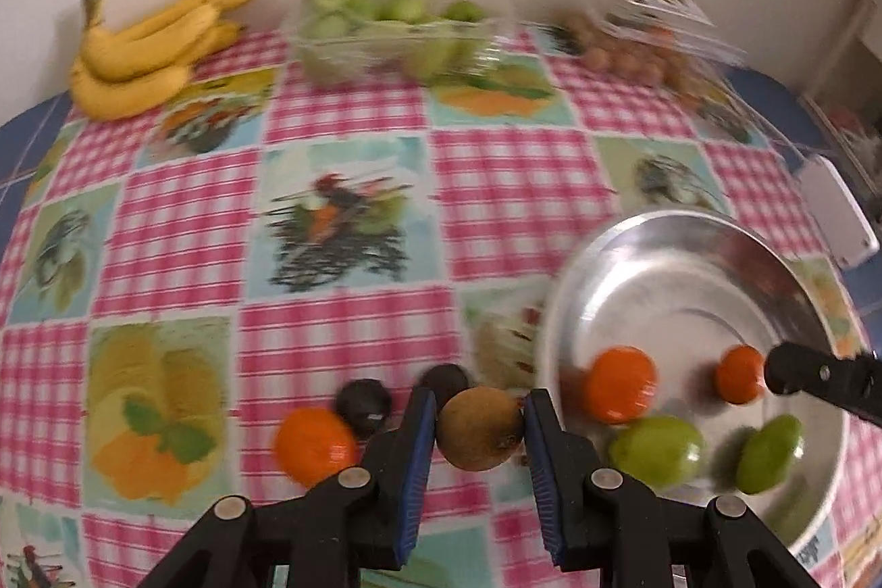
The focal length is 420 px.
Comparing the brown fuzzy kiwi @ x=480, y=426 with the orange @ x=619, y=388, which is smaller in real life?
=> brown fuzzy kiwi
To get the orange @ x=619, y=388 over to the brown fuzzy kiwi, would it have to move closer to the camera or farther from the camera?
=> closer
Find the orange @ x=619, y=388 in the image. Is the brown fuzzy kiwi to the right or left of it?
=> left
Using the wrist camera's axes, express the position of the metal bowl @ x=683, y=285 relative to the brown fuzzy kiwi @ x=480, y=426 as left/right, up/down and forward/back distances. Give it in centimeters. Use signs: + is right and down and forward.
=> (+14.0, -4.1, +14.5)
On screen, relative to the orange @ x=619, y=388, is the metal bowl @ x=683, y=285 up or down?
=> up
